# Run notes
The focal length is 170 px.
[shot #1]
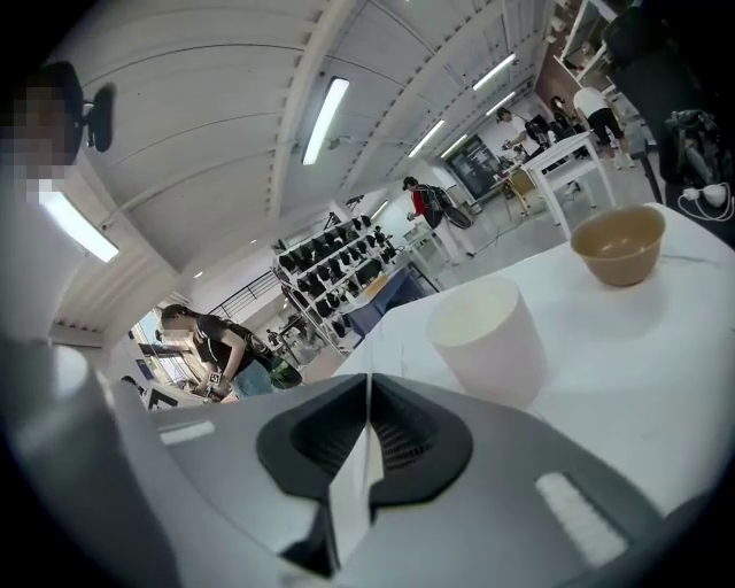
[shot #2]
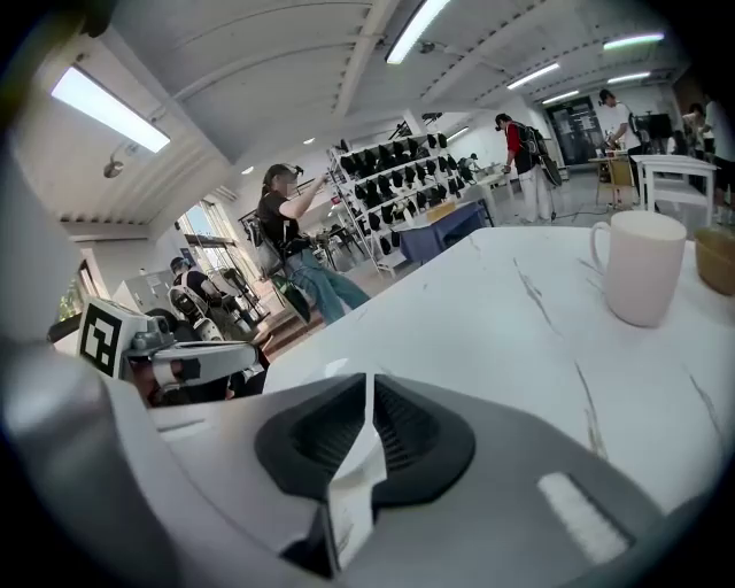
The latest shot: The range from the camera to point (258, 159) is 2.06 m.
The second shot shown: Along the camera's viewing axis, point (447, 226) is 1.39 m out.
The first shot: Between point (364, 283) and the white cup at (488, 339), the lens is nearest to the white cup at (488, 339).
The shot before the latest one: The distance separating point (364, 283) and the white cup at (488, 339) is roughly 2.80 m.
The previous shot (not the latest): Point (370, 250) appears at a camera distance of 3.18 m.
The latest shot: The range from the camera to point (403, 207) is 1.77 m.
